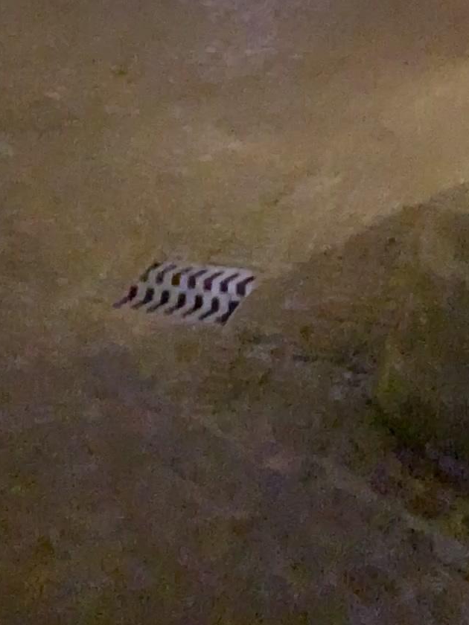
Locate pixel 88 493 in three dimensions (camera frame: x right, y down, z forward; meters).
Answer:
(-0.31, 0.38, 2.51)

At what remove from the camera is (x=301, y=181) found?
4.80 metres

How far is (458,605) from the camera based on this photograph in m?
2.39

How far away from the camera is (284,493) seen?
264cm

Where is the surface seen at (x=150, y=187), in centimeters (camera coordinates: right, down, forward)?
(-33, -50, 463)

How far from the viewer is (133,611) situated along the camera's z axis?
2.18 m

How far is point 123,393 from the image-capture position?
9.81ft

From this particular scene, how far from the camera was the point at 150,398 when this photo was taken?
9.78 feet

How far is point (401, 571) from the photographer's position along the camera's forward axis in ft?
8.05

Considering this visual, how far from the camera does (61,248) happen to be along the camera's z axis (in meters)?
3.92

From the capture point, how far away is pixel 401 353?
2.97 meters
